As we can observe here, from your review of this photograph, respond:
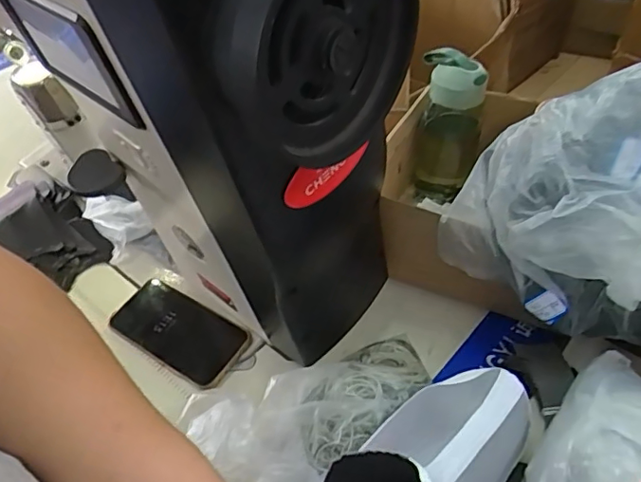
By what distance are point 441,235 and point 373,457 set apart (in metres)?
0.287

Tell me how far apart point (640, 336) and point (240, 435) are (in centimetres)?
33.1

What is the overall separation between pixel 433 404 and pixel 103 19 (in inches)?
13.22

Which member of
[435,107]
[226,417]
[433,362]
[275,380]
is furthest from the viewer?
[435,107]

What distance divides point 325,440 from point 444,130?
0.405 m

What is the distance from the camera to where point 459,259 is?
20.51 inches

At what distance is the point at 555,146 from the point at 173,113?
0.318 metres

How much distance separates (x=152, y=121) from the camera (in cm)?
32.7

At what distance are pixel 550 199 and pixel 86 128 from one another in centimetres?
54.2

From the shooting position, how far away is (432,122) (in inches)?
26.34

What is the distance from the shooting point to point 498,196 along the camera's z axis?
0.469 meters

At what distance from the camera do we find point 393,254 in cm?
57.8

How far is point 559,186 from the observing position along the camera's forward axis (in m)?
0.427

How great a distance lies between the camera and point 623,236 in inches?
15.26

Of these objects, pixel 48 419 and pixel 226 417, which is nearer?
pixel 48 419

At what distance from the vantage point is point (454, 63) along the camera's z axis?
1.993 feet

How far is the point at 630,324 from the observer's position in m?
0.436

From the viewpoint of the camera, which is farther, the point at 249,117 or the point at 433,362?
the point at 433,362

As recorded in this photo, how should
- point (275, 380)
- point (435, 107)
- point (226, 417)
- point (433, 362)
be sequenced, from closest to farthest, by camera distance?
point (226, 417) → point (275, 380) → point (433, 362) → point (435, 107)

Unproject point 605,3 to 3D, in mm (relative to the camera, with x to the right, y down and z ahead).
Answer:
(1263, -1053, 2403)

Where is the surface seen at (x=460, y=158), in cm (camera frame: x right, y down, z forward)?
(17.8, -10.4, 68.8)

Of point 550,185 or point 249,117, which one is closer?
point 249,117

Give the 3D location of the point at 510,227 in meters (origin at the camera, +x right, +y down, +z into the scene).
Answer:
(0.159, -0.011, 0.452)
